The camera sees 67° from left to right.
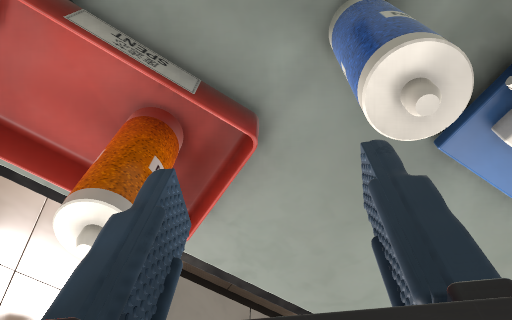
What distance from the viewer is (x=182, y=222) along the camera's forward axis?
15.2 cm

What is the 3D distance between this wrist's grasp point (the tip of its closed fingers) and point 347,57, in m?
0.085

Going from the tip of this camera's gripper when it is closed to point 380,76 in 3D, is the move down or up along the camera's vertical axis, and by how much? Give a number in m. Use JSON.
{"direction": "up", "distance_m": 0.044}

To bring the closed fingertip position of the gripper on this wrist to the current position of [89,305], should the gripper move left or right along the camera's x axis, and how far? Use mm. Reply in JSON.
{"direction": "left", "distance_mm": 44}

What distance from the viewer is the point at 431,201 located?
0.334 ft

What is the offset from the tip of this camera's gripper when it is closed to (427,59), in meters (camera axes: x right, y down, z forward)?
(0.062, -0.050, 0.000)

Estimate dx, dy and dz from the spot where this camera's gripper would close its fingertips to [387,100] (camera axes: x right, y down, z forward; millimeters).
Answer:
(49, -35, 9)

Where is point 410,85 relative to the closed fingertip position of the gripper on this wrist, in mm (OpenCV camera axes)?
(56, -40, 1)

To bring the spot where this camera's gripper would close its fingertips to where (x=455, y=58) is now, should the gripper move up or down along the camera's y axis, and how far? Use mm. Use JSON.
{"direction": "up", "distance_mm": 50}

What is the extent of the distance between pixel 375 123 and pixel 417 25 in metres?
0.047

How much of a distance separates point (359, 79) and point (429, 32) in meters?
0.033

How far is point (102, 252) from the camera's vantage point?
107mm

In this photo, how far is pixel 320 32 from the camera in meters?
0.265

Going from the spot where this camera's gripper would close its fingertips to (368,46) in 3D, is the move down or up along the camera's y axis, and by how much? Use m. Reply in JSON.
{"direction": "up", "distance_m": 0.061}

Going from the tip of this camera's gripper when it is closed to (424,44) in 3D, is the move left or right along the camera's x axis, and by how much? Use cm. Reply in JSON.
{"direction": "right", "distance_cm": 6.0}

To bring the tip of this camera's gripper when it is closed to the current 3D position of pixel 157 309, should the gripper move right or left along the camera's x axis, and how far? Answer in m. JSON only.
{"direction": "left", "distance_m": 0.035}

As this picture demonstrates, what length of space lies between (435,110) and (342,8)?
0.124 metres

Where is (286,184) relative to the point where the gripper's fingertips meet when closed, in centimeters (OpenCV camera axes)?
(2.0, 1.1, 17.7)

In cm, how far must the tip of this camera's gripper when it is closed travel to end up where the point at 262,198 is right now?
18.7

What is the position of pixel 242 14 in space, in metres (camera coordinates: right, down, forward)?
(-0.009, -0.098, 0.261)
